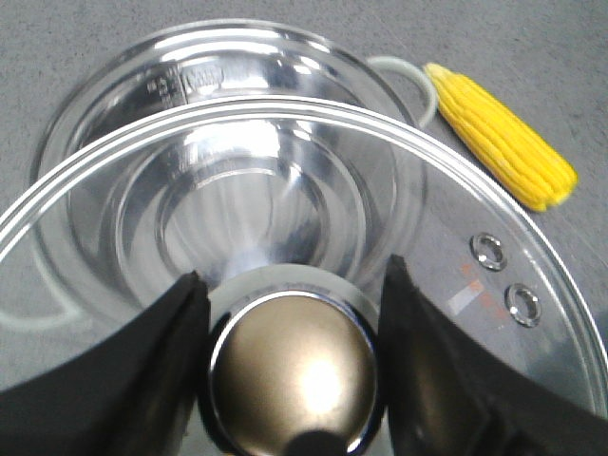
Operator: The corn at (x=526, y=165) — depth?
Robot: 403 mm
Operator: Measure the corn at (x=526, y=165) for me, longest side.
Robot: 178 mm
